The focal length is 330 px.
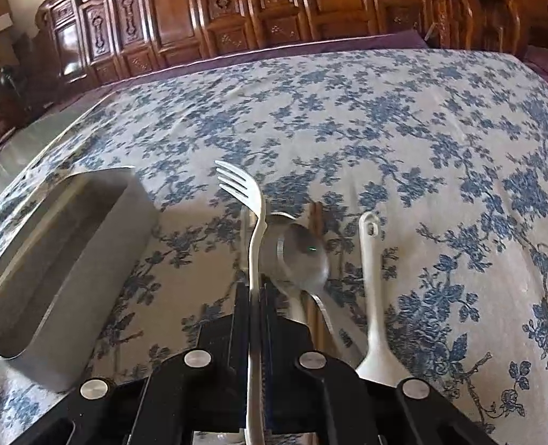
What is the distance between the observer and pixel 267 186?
313mm

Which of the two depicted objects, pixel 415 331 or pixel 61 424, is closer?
pixel 61 424

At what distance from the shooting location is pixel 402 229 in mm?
241

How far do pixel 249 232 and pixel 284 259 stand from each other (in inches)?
2.85

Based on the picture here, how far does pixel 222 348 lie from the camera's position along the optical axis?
0.286ft

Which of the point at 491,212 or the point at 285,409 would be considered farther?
the point at 491,212

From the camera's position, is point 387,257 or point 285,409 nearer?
point 285,409

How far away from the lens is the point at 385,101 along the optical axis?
0.401m

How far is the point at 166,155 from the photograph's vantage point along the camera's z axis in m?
0.407

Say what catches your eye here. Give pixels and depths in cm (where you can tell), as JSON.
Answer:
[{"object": "blue-flowered tablecloth", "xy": [497, 184], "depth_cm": 25.2}, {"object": "white spoon", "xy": [373, 280], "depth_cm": 21.2}, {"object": "white plastic fork", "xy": [255, 261]}, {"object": "tray", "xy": [126, 227], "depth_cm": 25.8}, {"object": "metal spoon", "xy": [301, 253], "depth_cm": 21.1}]

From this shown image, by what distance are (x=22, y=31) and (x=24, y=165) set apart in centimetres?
172.8

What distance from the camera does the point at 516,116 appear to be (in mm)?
327

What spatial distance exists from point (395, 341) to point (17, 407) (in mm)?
285

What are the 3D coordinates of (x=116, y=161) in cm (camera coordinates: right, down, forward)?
(-22.7, -8.8, 43.2)

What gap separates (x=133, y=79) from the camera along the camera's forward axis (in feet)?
4.374

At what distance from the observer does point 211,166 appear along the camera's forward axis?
360 millimetres

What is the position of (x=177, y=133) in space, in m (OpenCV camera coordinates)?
(-0.139, -0.128, 0.450)

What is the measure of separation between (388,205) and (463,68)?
0.396m
